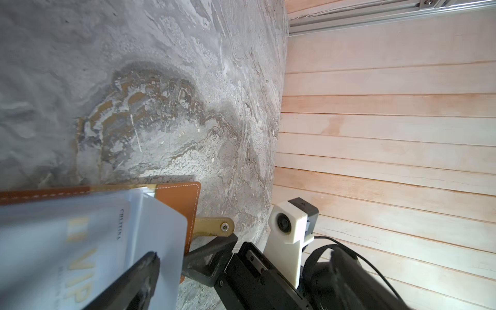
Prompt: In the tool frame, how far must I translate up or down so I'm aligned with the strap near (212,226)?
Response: 70 millimeters down

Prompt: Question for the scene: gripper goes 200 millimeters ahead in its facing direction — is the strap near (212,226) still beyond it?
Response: No

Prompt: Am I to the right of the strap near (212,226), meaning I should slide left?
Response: Yes

